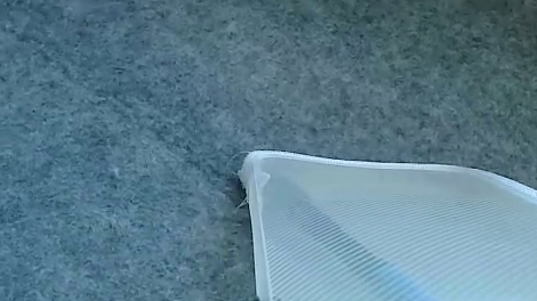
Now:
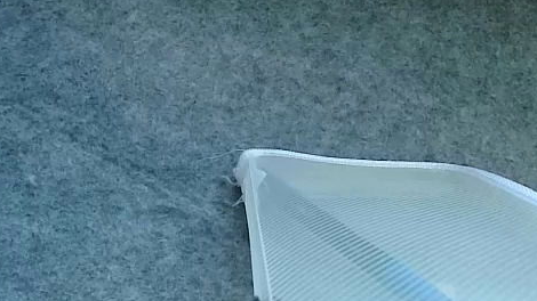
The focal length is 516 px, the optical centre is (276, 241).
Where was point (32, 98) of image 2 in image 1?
[126, 93]
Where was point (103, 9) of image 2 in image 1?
[203, 16]
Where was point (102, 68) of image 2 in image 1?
[196, 73]
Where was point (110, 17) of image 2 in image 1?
[209, 24]
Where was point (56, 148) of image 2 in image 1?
[143, 145]
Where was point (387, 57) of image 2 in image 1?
[475, 97]
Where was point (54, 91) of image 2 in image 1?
[148, 89]
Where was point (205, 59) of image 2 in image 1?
[295, 77]
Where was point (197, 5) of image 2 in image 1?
[294, 22]
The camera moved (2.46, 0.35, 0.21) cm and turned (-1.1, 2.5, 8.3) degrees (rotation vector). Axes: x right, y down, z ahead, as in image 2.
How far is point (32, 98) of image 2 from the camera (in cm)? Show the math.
Same point in image 1: (126, 93)
Lens distortion: small
With the camera's turn undone = (126, 93) rotated by (1.1, -2.5, -8.3) degrees = (79, 105)
Parallax in x = 79 - 32 = 47 px
Pixels from centre = 79 - 276 = -197 px
Depth = (focal length * move right - pixels from centre * move ahead) / parallax = (516 * 2.46 - (-197) * 0.21) / 47 = (1269.36 - (-41.37)) / 47 = 1310.73 / 47 = 27.9 cm
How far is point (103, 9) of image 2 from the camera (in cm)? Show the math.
Same point in image 1: (203, 16)
Lens distortion: small
With the camera's turn undone = (203, 16) rotated by (1.1, -2.5, -8.3) degrees = (146, 17)
Parallax in x = 146 - 103 = 43 px
Pixels from centre = 146 - 276 = -130 px
Depth = (focal length * move right - pixels from centre * move ahead) / parallax = (516 * 2.46 - (-130) * 0.21) / 43 = (1269.36 - (-27.3)) / 43 = 1296.66 / 43 = 30.2 cm
